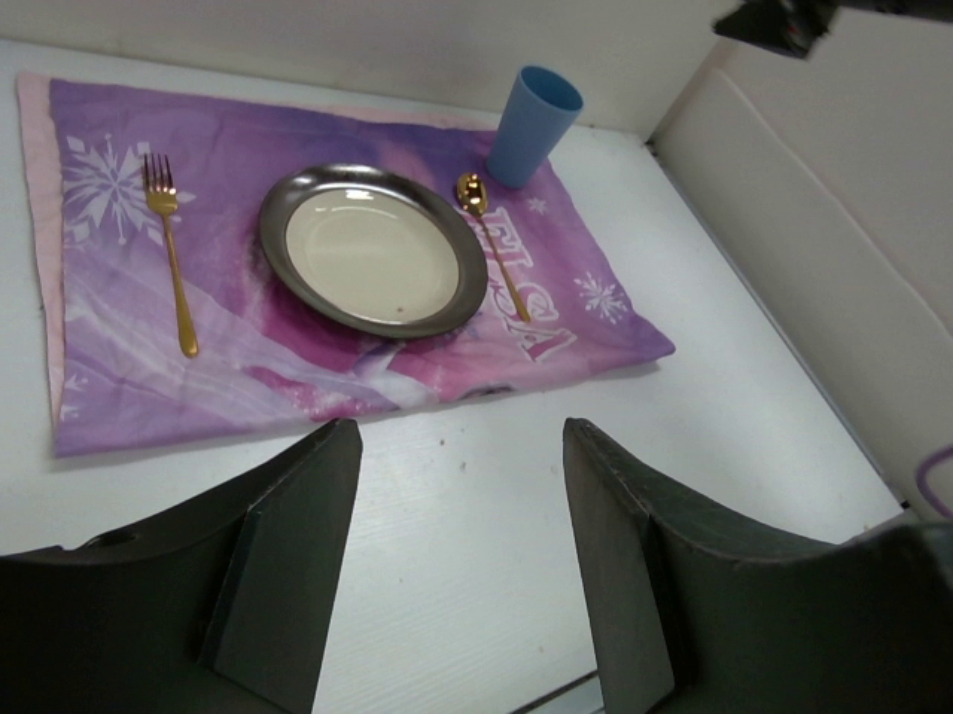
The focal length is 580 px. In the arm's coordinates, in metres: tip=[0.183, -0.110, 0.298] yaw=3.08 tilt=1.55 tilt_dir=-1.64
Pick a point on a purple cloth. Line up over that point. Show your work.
Purple cloth: pixel (276, 365)
Spot straight below the gripper: (293, 653)
Offset right in the picture ≈ -0.053 m
Offset up in the picture ≈ 0.202 m
Picture right, in the arm's axes = (cos(yaw), sin(yaw)) = (cos(3.08), sin(3.08)) = (-0.998, 0.062)
Picture up, in the arm's axes = (-sin(yaw), cos(yaw)) = (-0.062, -0.998)
Move = offset right × picture right + offset up × picture up = -0.053 × (-0.998, 0.062) + 0.202 × (-0.062, -0.998) = (0.040, -0.205) m
Goal = tip + move = (0.183, -0.110) + (0.040, -0.205) = (0.223, -0.315) m
Distance to move = √(0.040² + (-0.205)²) = 0.209 m
Lined up already (within 0.02 m)? 0.209 ≥ 0.02, so no
